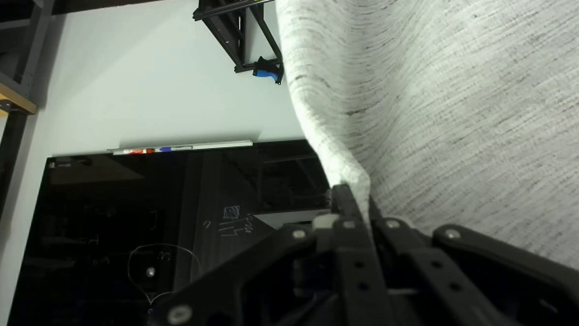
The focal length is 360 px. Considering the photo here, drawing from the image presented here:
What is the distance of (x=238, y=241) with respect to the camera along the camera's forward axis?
1.326 metres

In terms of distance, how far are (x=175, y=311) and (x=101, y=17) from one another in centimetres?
216.3

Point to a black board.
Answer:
[113, 206]

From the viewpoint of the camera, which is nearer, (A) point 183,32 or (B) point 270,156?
(B) point 270,156

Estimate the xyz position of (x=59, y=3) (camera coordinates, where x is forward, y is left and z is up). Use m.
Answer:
(1.937, 1.255, 0.871)

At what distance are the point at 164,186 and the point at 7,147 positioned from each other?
2.730ft

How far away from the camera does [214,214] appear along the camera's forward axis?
137.4 cm

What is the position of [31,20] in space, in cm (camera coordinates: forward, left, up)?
(178.6, 129.8, 71.6)

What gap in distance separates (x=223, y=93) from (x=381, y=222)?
4.929 feet

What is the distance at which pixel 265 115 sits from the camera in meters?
1.490

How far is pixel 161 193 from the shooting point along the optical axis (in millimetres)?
1444

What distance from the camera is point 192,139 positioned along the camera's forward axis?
151.7 centimetres

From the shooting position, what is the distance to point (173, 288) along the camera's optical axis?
130.8 cm

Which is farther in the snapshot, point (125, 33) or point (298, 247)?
point (125, 33)

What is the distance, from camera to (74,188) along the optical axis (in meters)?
1.537

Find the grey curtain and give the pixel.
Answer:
(481, 108)

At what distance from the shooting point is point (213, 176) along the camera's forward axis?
4.681 feet

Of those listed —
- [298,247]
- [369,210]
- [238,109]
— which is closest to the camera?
[298,247]

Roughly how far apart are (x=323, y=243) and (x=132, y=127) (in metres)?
1.644
